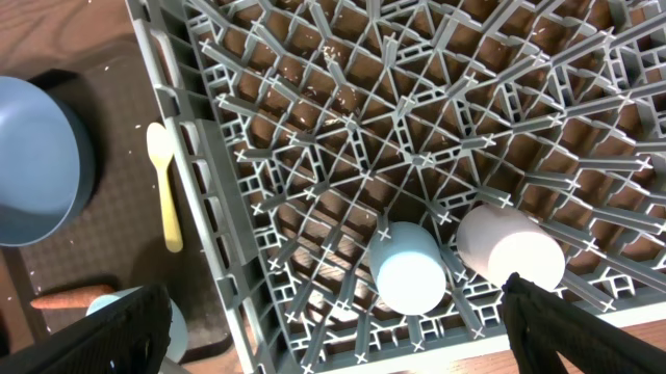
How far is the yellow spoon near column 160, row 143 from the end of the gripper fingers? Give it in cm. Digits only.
38.4
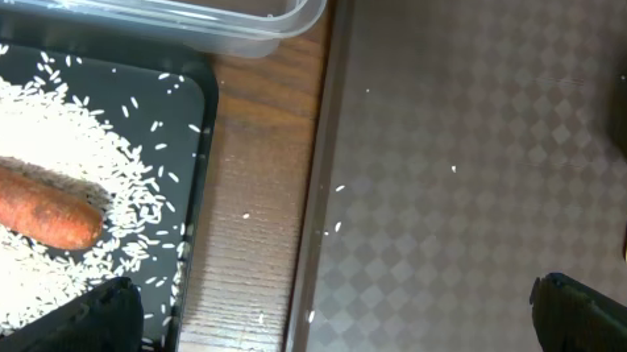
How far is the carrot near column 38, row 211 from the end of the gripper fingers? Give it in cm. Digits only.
18.7
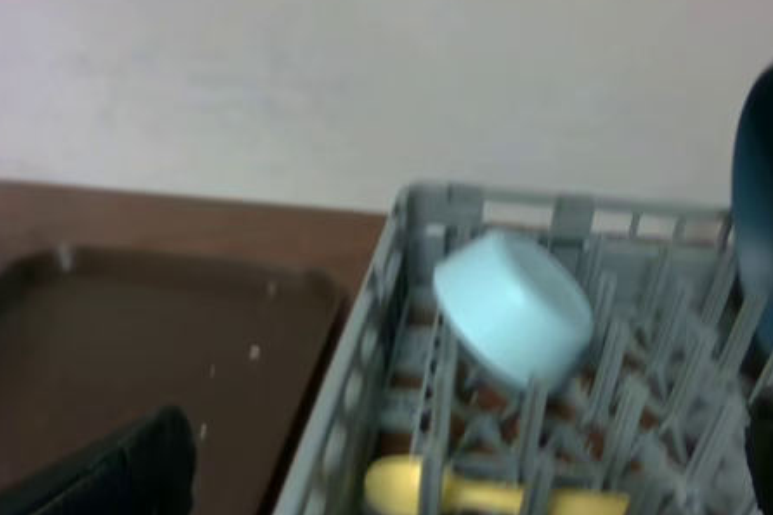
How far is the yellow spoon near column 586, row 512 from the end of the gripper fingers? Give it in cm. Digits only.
25.4
